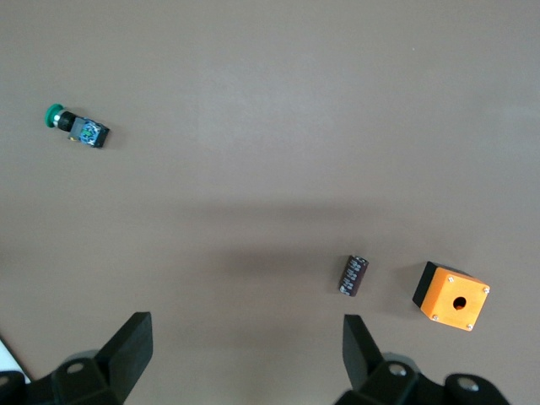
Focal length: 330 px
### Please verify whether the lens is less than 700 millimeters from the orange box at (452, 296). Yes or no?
Yes

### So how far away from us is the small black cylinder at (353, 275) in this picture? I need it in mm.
525

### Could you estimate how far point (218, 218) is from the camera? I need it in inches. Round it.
21

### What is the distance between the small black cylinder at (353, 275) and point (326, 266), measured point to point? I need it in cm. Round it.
5

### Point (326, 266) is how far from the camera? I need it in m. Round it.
0.55

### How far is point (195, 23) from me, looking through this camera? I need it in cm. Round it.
49

